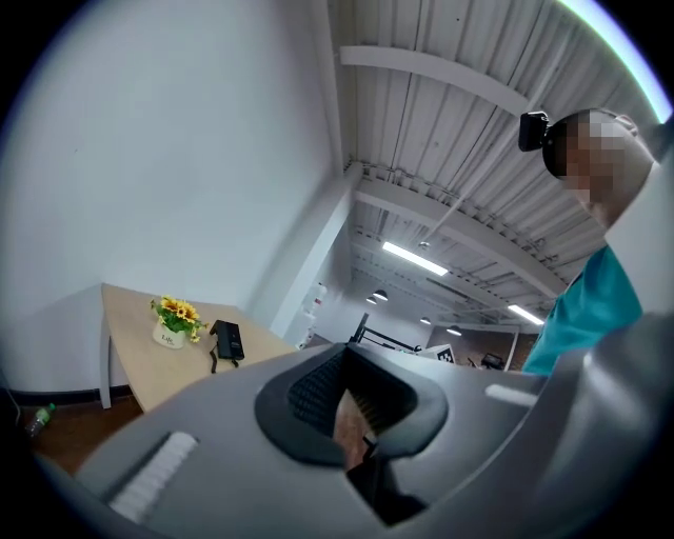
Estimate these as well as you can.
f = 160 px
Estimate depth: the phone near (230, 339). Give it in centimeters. 54.4 centimeters
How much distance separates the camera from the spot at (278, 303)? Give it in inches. 53.5 inches
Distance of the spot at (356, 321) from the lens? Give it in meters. 4.637 meters
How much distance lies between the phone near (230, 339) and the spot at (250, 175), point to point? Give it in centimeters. 81.0 centimeters
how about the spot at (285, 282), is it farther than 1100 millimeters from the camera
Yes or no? Yes
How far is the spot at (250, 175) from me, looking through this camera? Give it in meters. 0.715 meters
